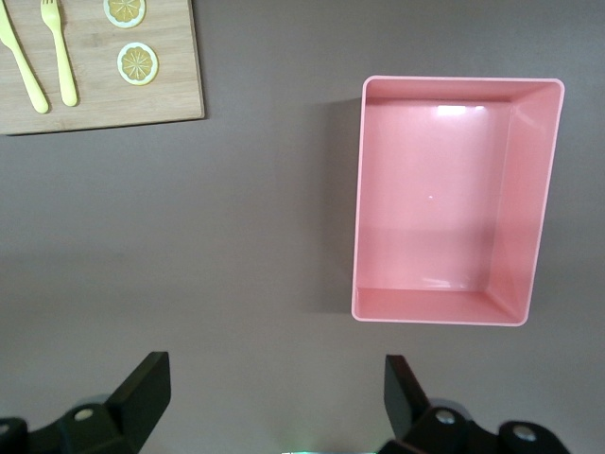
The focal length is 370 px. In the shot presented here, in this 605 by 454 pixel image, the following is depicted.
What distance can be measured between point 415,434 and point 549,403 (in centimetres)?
69.4

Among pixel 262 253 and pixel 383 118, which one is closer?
pixel 383 118

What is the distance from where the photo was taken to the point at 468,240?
0.569 metres

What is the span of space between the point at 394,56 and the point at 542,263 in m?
0.391

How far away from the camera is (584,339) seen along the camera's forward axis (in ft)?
1.941

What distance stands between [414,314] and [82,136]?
568 mm

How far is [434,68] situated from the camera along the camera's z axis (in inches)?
20.46

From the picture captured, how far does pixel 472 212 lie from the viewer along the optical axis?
560 mm

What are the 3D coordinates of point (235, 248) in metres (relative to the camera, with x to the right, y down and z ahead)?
(-0.111, 0.032, 0.591)

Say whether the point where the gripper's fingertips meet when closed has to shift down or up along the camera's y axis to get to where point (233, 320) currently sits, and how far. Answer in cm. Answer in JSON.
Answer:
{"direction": "down", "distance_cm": 9.5}

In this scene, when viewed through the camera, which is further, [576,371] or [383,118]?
[576,371]

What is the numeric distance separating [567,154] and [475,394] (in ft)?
1.363

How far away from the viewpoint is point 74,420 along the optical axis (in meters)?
0.102

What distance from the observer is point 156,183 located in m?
0.575

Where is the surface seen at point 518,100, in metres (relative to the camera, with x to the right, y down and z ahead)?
(0.300, -0.179, 0.508)

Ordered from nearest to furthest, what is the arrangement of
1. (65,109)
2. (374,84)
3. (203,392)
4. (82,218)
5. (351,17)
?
(374,84) < (351,17) < (65,109) < (82,218) < (203,392)

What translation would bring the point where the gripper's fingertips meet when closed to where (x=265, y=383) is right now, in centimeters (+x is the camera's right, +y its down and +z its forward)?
(-5.9, 21.3, 47.7)

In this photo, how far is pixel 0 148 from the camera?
0.574 m

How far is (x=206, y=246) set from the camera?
0.593 meters

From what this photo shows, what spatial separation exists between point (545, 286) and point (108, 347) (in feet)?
2.438

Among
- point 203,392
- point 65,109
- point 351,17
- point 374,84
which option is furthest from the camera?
point 203,392

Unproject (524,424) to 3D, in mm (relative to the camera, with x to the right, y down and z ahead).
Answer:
(60, 53, 99)

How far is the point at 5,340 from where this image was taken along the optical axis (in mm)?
647

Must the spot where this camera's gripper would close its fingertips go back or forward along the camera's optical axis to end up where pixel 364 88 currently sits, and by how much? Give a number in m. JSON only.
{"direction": "forward", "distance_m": 0.272}

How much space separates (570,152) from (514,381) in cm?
38.2

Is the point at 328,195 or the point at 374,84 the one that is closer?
the point at 374,84

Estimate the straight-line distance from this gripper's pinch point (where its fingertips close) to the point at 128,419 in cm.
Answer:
6.7
